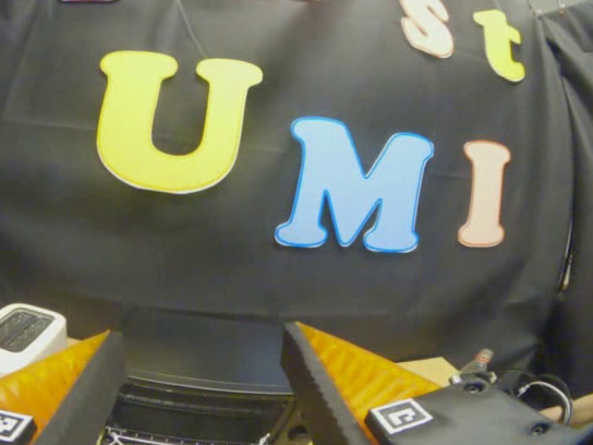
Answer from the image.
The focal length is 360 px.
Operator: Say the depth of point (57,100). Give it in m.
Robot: 0.56
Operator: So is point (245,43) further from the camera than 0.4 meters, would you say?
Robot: yes
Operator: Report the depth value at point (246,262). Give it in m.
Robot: 0.73
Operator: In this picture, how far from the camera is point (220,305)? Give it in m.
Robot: 0.74
